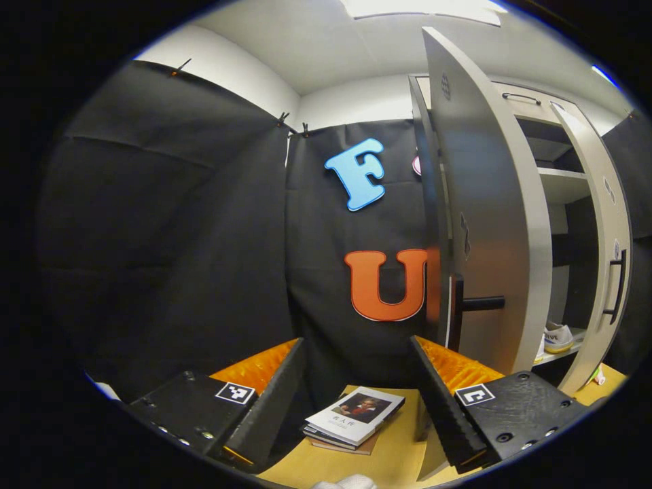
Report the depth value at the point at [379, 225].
The camera is 774 millimeters from the point at [379, 225].
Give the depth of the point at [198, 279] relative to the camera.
The camera is 540 millimeters from the point at [198, 279].
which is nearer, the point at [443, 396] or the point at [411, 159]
The nearer one is the point at [443, 396].
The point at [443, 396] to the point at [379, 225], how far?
Estimated: 745 millimeters.
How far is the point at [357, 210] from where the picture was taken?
Maybe 805 millimeters.
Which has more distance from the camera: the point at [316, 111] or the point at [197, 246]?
The point at [316, 111], it's more distant.
